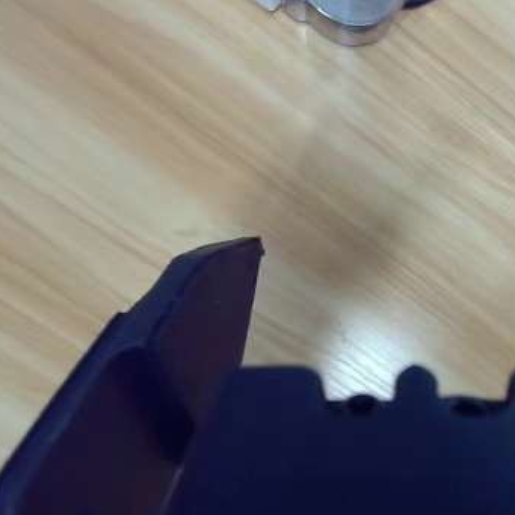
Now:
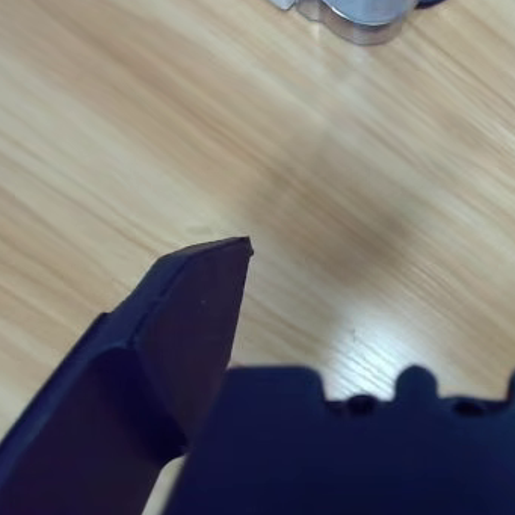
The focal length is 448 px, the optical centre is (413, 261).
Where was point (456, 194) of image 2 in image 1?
[446, 194]
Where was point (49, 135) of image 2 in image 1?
[33, 139]
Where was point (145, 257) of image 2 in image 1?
[134, 262]
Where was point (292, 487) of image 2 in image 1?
on the gripper
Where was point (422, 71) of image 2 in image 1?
[410, 73]
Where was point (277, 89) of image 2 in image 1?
[264, 91]
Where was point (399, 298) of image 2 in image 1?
[389, 299]
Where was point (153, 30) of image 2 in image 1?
[138, 33]
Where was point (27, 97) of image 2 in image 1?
[11, 101]
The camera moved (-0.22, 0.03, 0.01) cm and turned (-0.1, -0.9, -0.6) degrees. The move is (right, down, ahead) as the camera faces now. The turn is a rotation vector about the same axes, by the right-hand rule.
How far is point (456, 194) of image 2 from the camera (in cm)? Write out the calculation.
Match in image 1: (446, 194)
Lens distortion: small
Without the rotation = (446, 194) rotated by (0.1, 0.9, 0.6) degrees = (454, 193)
Disparity in x = 454 − 456 = -2 px, too small to triangulate
Depth ≈ 32.1 cm
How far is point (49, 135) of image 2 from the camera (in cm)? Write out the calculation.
Match in image 1: (33, 139)
Lens distortion: small
Without the rotation = (33, 139) rotated by (0.1, 0.9, 0.6) degrees = (46, 136)
Disparity in x = 46 − 49 = -3 px, too small to triangulate
Depth ≈ 27.2 cm
